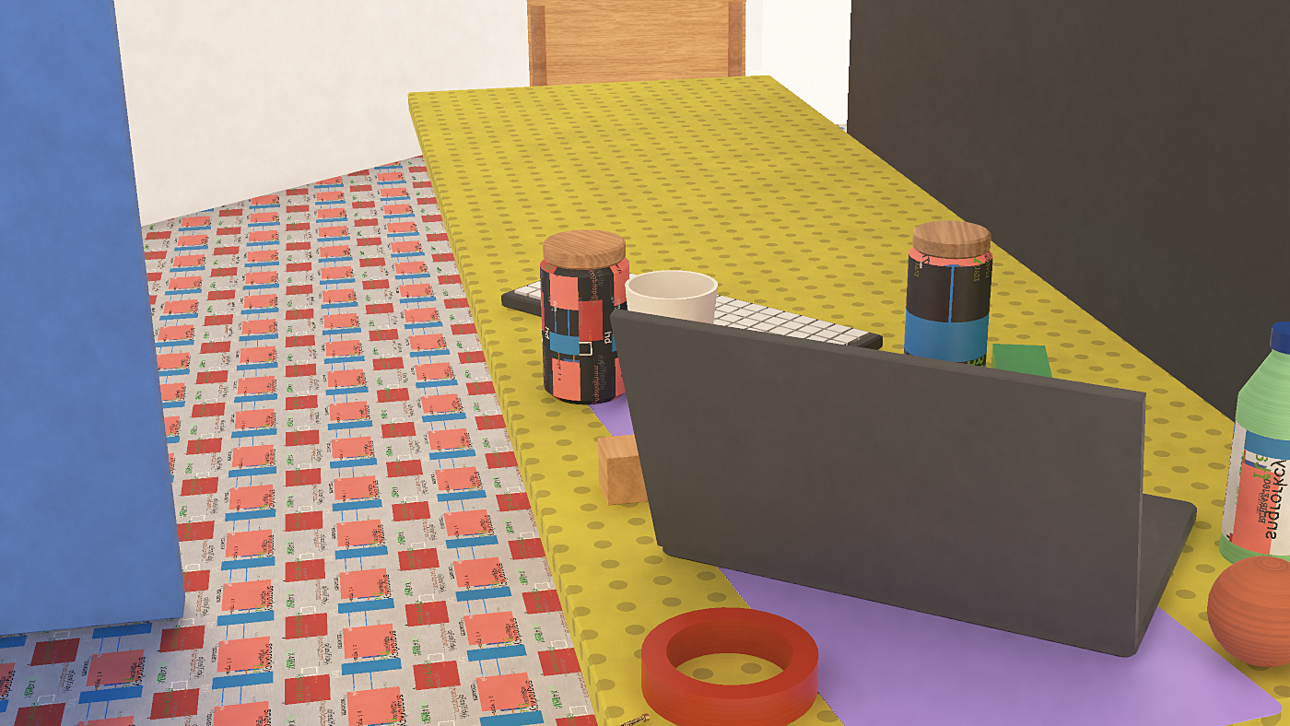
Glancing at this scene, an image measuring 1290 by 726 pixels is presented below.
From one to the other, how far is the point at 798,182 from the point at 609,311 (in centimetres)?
75.6

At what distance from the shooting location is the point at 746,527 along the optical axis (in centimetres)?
112.3

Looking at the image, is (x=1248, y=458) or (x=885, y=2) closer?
(x=1248, y=458)

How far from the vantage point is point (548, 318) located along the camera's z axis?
1418mm

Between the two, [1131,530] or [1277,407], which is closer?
[1131,530]

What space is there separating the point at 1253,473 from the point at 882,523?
266mm

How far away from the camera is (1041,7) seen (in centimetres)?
201.9

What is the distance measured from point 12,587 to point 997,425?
205.4 centimetres

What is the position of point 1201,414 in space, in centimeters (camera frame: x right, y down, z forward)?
(46.1, 4.2, 140.7)

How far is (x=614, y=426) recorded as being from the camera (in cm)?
139.3

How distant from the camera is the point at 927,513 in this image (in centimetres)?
104.2

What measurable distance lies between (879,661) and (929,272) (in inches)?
16.73

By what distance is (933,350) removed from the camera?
4.569ft

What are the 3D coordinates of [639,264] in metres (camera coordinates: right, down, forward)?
(-0.006, -0.104, 1.800)

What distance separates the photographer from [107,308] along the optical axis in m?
2.500

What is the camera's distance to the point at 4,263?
2448 mm

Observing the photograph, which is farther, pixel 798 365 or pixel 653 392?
pixel 653 392
